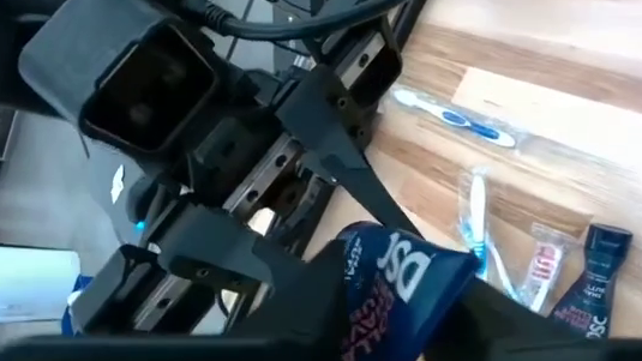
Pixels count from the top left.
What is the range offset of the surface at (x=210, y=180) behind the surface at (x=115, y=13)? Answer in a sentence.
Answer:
The depth of the surface at (x=210, y=180) minus the depth of the surface at (x=115, y=13) comes out to 3.8 cm.
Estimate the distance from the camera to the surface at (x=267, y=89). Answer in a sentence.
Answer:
From where the picture was taken, the surface at (x=267, y=89) is about 17.7 cm away.
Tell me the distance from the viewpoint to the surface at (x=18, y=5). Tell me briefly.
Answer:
The surface at (x=18, y=5) is at a depth of 16.4 cm.
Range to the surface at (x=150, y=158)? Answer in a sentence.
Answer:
Seen from the camera, the surface at (x=150, y=158) lies at a depth of 16.0 cm.
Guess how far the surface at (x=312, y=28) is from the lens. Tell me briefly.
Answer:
The surface at (x=312, y=28) sits 15.6 cm from the camera.
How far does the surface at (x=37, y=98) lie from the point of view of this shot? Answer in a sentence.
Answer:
Looking through the camera, the surface at (x=37, y=98) is about 17.7 cm away.
